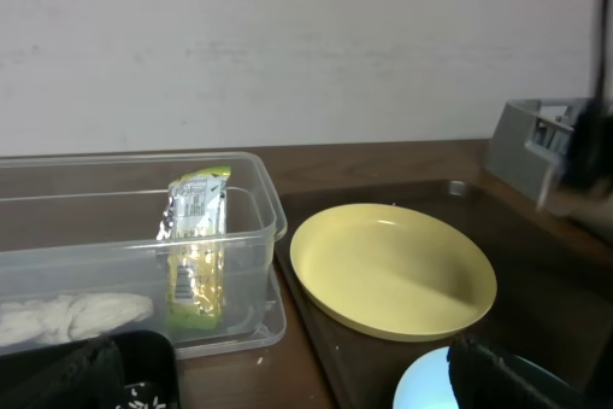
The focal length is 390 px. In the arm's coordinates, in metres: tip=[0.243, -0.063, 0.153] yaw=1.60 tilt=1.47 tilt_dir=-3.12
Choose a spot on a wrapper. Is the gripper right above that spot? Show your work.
Wrapper: at (194, 247)
Where the gripper would land: below the image
Error right in the image: about -0.049 m
Error up in the image: about 0.132 m
Image right, in the arm's axes = (cos(yaw), sin(yaw)) = (cos(1.60), sin(1.60)) = (-0.029, 1.000)
Image up, in the arm's axes = (-sin(yaw), cos(yaw)) = (-1.000, -0.029)
Move = error right * image right + error up * image up = -0.049 * (-0.029, 1.000) + 0.132 * (-1.000, -0.029) = (-0.131, -0.053) m
Goal = tip + move = (0.243, -0.063) + (-0.131, -0.053) = (0.112, -0.116) m
Distance to move = sqrt((-0.131)^2 + (-0.053)^2) = 0.141 m
Lined up (within 0.02 m)? 0.141 >= 0.02, so no
